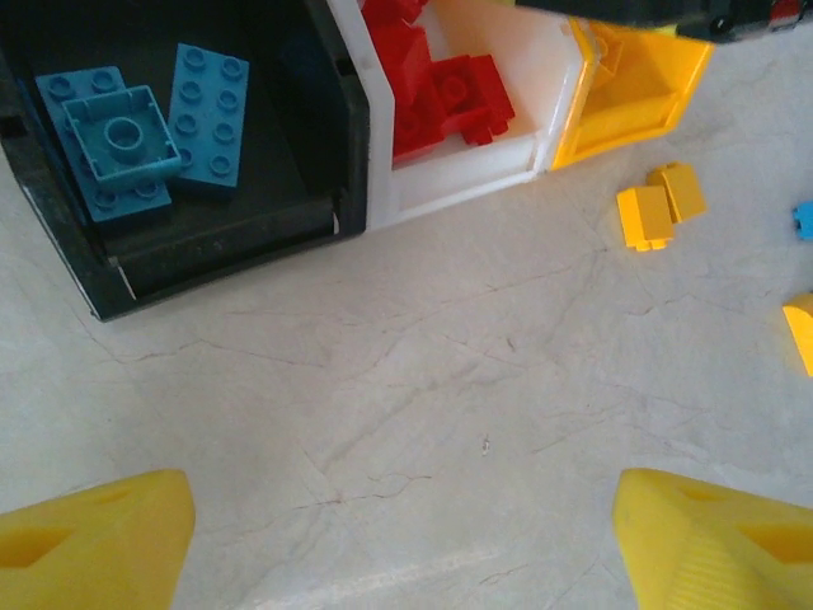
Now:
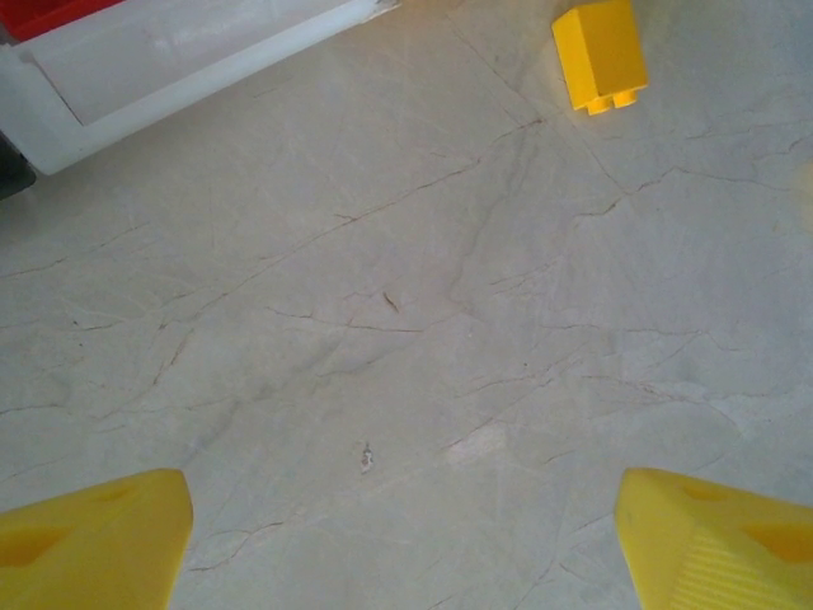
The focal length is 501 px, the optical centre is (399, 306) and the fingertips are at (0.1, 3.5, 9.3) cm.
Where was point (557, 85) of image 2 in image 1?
[617, 230]
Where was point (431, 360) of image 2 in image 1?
[531, 388]
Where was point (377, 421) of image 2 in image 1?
[495, 421]
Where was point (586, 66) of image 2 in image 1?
[637, 221]
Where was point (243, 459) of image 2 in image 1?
[414, 427]
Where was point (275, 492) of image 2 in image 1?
[429, 454]
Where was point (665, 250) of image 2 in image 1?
[681, 347]
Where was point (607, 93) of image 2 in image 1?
[650, 239]
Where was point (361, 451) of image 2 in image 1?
[483, 440]
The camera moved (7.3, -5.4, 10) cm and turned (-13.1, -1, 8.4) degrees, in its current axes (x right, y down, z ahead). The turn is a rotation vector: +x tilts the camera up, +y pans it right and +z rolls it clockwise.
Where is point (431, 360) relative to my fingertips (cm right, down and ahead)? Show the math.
Match in image 1: (531, 388)
Lens distortion: small
Corrected for the turn = (531, 388) rotated by (13.1, 1, -8.4) degrees = (542, 252)
Disparity in x = 542 − 431 = 111 px
Pixels from centre = 542 − 399 = 143 px
Depth = (focal length × move right − pixels from centre × move ahead) ÷ disparity = (501 × 7.3 − 143 × 10) ÷ 111 = (3657.3 − 1430) ÷ 111 = 2227.3 ÷ 111 = 20.1 cm
Right of the camera = (x − centre x) × depth ÷ focal length = (431 − 399) × 20.1 ÷ 501 = 1.3 cm
Down from the camera = (y − centre y) × depth ÷ focal length = (360 − 306) × 20.1 ÷ 501 = 2.2 cm
From the fingertips = (right, down, depth) − fingertips = (1.3, 2.2, 20.1) − (0.1, 3.5, 9.3) = (1.2, -1.3, 10.8) cm
Is that point where the fingertips would close? no
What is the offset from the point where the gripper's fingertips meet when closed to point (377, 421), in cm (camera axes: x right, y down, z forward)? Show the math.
Match in image 1: (495, 421)
Lens distortion: small
Corrected for the turn = (495, 421) rotated by (13.1, 1, -8.4) degrees = (509, 290)
Disparity in x = 509 − 377 = 132 px
Pixels from centre = 509 − 399 = 110 px
Depth = (focal length × move right − pixels from centre × move ahead) ÷ disparity = (501 × 7.3 − 110 × 10) ÷ 132 = (3657.3 − 1100) ÷ 132 = 2557.3 ÷ 132 = 19.4 cm
Right of the camera = (x − centre x) × depth ÷ focal length = (377 − 399) × 19.4 ÷ 501 = -0.9 cm
Down from the camera = (y − centre y) × depth ÷ focal length = (421 − 306) × 19.4 ÷ 501 = 4.5 cm
From the fingertips = (right, down, depth) − fingertips = (-0.9, 4.5, 19.4) − (0.1, 3.5, 9.3) = (-1.0, 1.0, 10.1) cm
Is that point where the fingertips would close? no
